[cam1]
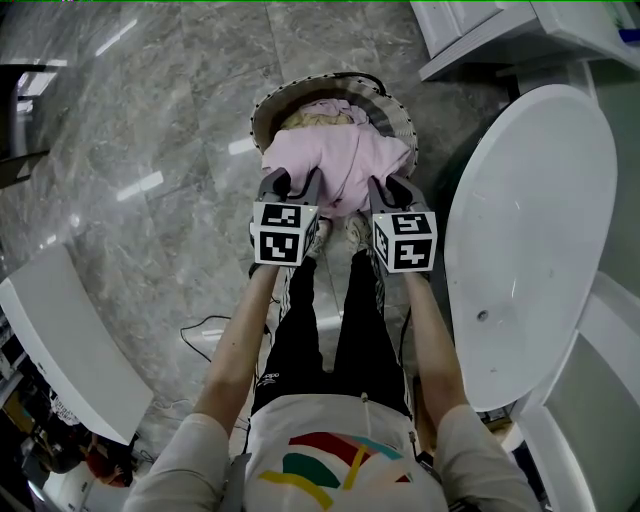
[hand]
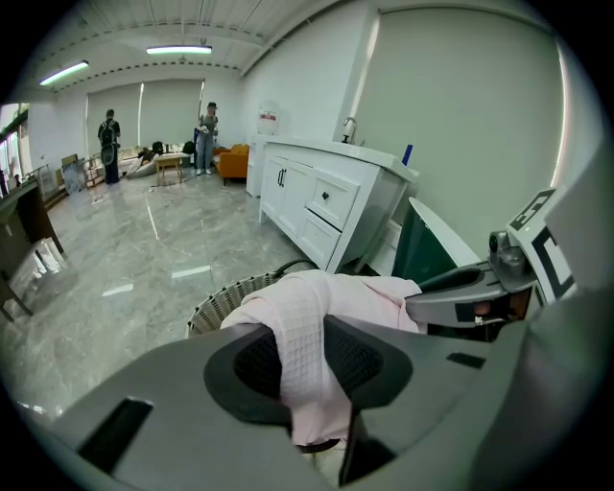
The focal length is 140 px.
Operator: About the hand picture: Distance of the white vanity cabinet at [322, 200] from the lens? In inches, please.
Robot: 27.8 in
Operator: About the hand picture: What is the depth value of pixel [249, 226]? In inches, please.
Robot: 52.3 in
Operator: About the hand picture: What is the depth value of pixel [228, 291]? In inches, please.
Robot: 12.7 in
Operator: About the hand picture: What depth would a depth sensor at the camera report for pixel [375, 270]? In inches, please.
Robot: 41.6 in
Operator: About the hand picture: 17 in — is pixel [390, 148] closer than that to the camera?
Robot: nope
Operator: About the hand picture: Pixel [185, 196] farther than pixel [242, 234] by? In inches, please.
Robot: 16.8 in
